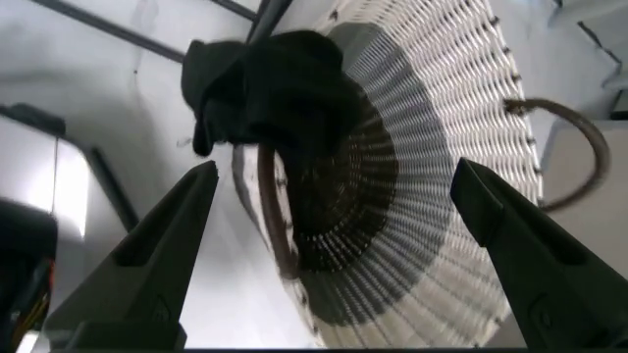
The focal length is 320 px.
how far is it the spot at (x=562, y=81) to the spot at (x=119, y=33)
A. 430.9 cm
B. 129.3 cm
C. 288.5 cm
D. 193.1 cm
B.

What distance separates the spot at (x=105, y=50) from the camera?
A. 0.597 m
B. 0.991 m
A.

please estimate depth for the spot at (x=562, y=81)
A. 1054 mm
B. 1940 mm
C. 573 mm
A.

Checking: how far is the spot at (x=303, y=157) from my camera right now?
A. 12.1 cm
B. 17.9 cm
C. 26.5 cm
C.

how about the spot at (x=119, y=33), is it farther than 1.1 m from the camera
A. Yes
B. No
B.

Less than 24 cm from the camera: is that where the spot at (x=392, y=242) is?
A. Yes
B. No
B.

